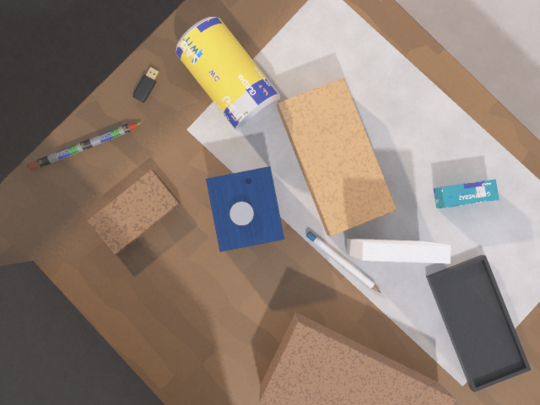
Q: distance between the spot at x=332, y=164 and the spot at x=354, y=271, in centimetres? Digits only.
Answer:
13.4
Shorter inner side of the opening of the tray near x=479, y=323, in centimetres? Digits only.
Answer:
6.5
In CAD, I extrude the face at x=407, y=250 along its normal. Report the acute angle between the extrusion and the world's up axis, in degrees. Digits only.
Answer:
0
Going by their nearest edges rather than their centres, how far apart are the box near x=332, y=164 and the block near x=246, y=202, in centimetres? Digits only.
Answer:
3.5
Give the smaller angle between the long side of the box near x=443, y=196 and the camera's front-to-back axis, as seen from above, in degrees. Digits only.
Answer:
84
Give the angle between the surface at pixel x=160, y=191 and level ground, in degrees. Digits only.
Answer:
1
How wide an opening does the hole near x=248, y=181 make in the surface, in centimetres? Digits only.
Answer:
0.7
